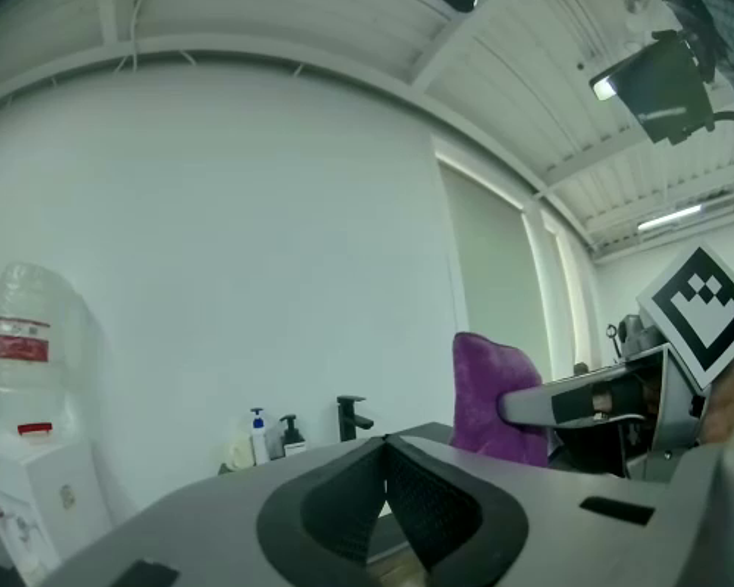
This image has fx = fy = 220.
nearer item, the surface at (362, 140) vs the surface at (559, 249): The surface at (362, 140).
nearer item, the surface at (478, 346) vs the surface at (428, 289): The surface at (478, 346).
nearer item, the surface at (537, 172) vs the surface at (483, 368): The surface at (483, 368).
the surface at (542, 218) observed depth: 69.2 inches.
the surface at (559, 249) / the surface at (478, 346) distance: 114.5 inches.
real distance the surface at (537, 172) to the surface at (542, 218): 17.9 inches.
